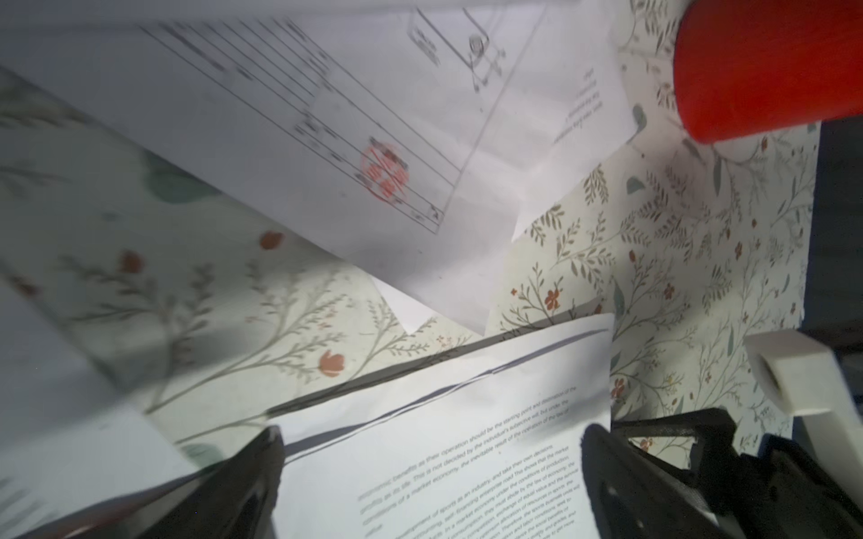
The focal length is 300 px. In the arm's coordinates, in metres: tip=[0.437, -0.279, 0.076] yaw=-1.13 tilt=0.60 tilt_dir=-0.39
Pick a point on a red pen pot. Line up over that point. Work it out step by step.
Red pen pot: at (768, 59)
Where the gripper would land: (377, 378)
Offset right in the image: about 0.235 m
Offset up in the image: about 0.165 m
Image right, in the arm's axes = (cos(yaw), sin(yaw)) = (cos(-1.13), sin(-1.13)) = (0.427, -0.904)
Image up, in the arm's axes = (-sin(yaw), cos(yaw)) = (0.904, 0.427)
Move = offset right * image right + offset up * image up = 0.235 * (0.427, -0.904) + 0.165 * (0.904, 0.427) = (0.250, -0.142) m
New position = tip + move = (0.437, -0.279) + (0.250, -0.142) = (0.687, -0.421) m
Distance to move = sqrt(0.250^2 + (-0.142)^2) = 0.288 m
Already lined up (within 0.02 m)? 0.288 >= 0.02, so no
